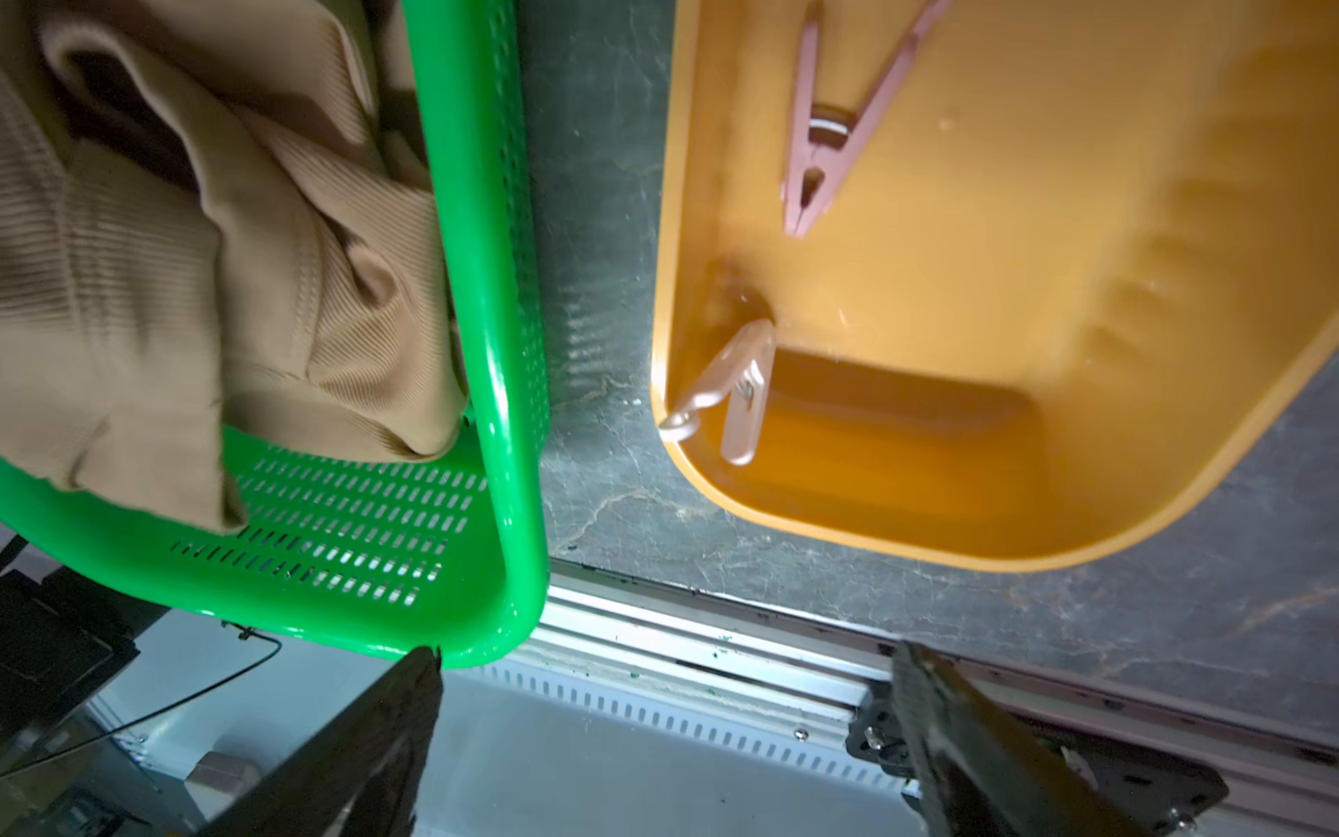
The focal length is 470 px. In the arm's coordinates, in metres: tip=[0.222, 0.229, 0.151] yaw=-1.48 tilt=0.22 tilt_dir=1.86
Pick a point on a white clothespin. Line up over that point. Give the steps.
White clothespin: at (736, 376)
Where the gripper would land: (715, 441)
Offset right in the picture ≈ 0.005 m
Offset up in the picture ≈ 0.021 m
Picture right, in the arm's axes = (cos(yaw), sin(yaw)) = (cos(-1.48), sin(-1.48)) = (0.091, -0.996)
Picture up, in the arm's axes = (-sin(yaw), cos(yaw)) = (0.996, 0.091)
Move = offset right × picture right + offset up × picture up = 0.005 × (0.091, -0.996) + 0.021 × (0.996, 0.091) = (0.021, -0.003) m
Target = tip + move = (0.222, 0.229) + (0.021, -0.003) = (0.243, 0.226) m
Length of the move = √(0.021² + (-0.003)²) = 0.021 m
Lined up already (within 0.02 m)? 0.021 ≥ 0.02, so no
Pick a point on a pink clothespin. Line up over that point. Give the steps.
Pink clothespin: at (830, 144)
Where the gripper would land: (715, 441)
Offset right in the picture ≈ 0.027 m
Offset up in the picture ≈ 0.088 m
Picture right, in the arm's axes = (cos(yaw), sin(yaw)) = (cos(-1.48), sin(-1.48)) = (0.091, -0.996)
Picture up, in the arm's axes = (-sin(yaw), cos(yaw)) = (0.996, 0.091)
Move = offset right × picture right + offset up × picture up = 0.027 × (0.091, -0.996) + 0.088 × (0.996, 0.091) = (0.090, -0.019) m
Target = tip + move = (0.222, 0.229) + (0.090, -0.019) = (0.312, 0.210) m
Length of the move = √(0.090² + (-0.019)²) = 0.092 m
Lined up already (within 0.02 m)? 0.092 ≥ 0.02, so no
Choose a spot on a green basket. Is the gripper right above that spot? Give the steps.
Green basket: at (379, 559)
Where the gripper would land: (715, 441)
Offset right in the picture ≈ -0.152 m
Offset up in the picture ≈ -0.074 m
Picture right, in the arm's axes = (cos(yaw), sin(yaw)) = (cos(-1.48), sin(-1.48)) = (0.091, -0.996)
Picture up, in the arm's axes = (-sin(yaw), cos(yaw)) = (0.996, 0.091)
Move = offset right × picture right + offset up × picture up = -0.152 × (0.091, -0.996) + (-0.074) × (0.996, 0.091) = (-0.088, 0.145) m
Target = tip + move = (0.222, 0.229) + (-0.088, 0.145) = (0.134, 0.374) m
Length of the move = √((-0.088)² + 0.145²) = 0.170 m
Lined up (within 0.02 m)? 0.170 ≥ 0.02, so no
